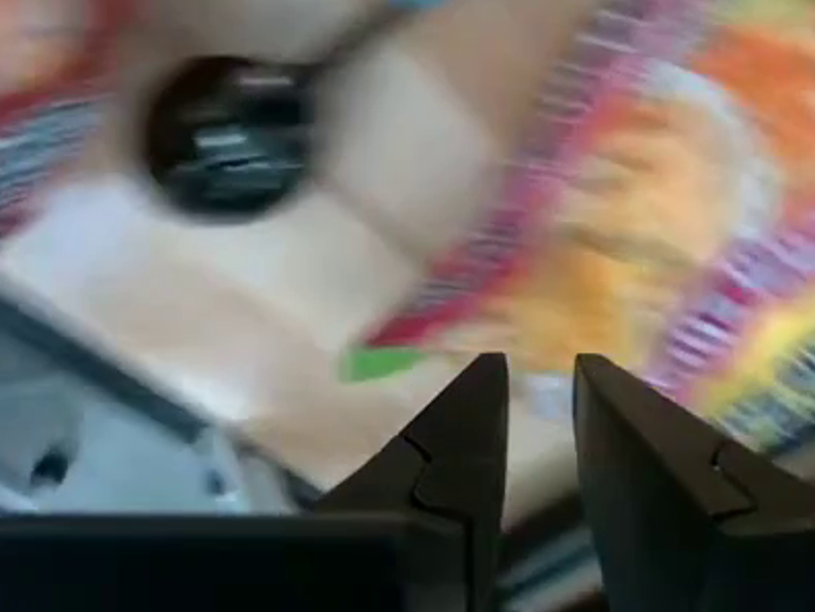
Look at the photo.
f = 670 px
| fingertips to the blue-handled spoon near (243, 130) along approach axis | 7.4 cm |
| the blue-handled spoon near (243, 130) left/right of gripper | left |
